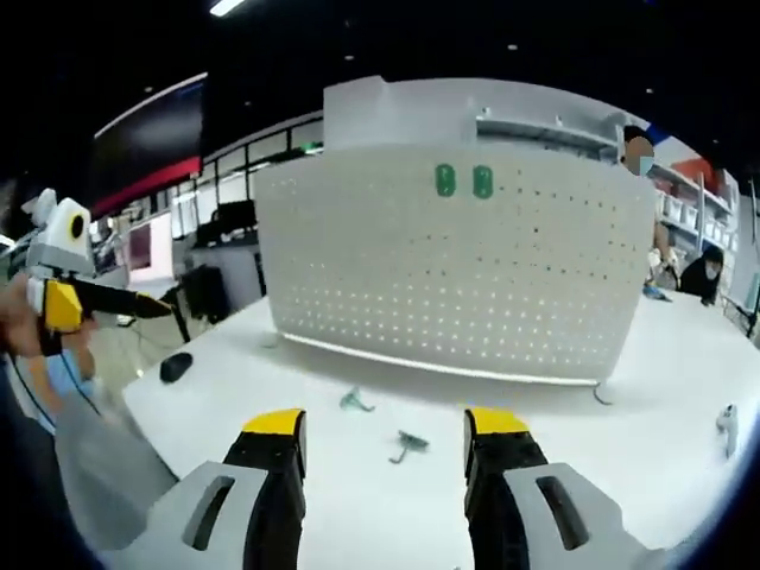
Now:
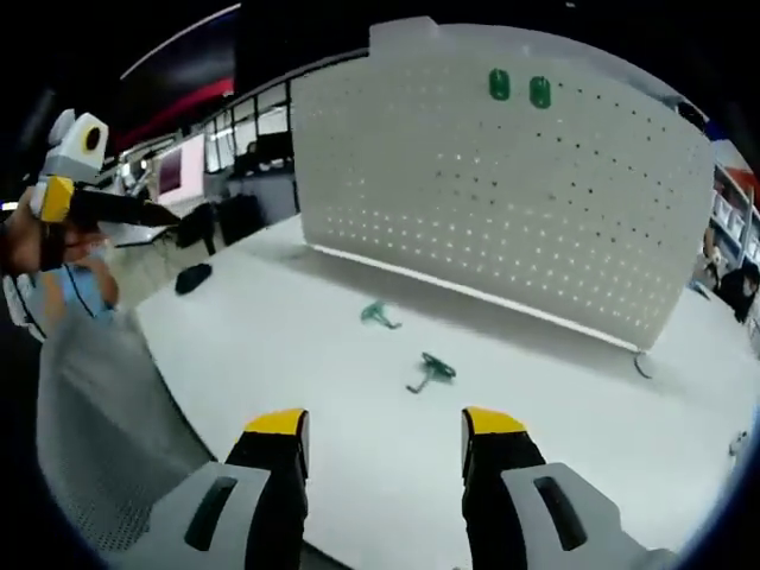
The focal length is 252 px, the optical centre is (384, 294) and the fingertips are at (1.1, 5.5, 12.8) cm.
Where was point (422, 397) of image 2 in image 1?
[402, 466]
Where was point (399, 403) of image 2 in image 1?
[384, 473]
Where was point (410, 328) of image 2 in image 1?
[384, 409]
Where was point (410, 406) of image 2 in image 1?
[392, 476]
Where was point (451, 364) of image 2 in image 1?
[423, 436]
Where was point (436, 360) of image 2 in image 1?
[410, 435]
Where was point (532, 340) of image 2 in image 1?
[494, 401]
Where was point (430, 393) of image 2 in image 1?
[409, 463]
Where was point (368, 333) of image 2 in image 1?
[347, 417]
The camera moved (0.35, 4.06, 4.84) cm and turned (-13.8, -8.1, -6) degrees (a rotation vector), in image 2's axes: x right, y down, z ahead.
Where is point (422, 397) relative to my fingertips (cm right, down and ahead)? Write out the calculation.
Match in image 1: (402, 466)
Lens distortion: too large to triangulate
Depth ≈ 23.9 cm
Right of the camera ≈ 3.8 cm
Down from the camera ≈ 10.4 cm
Offset = (right, down, depth) - fingertips = (3.8, 10.4, 23.9) - (1.1, 5.5, 12.8) = (2.7, 4.9, 11.1) cm
Between the fingers? no
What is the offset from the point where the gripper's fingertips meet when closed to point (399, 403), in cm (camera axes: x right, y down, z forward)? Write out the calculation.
Match in image 1: (384, 473)
Lens distortion: too large to triangulate
Depth ≈ 23.3 cm
Right of the camera ≈ 1.5 cm
Down from the camera ≈ 10.8 cm
Offset = (right, down, depth) - fingertips = (1.5, 10.8, 23.3) - (1.1, 5.5, 12.8) = (0.4, 5.3, 10.5) cm
Between the fingers? no
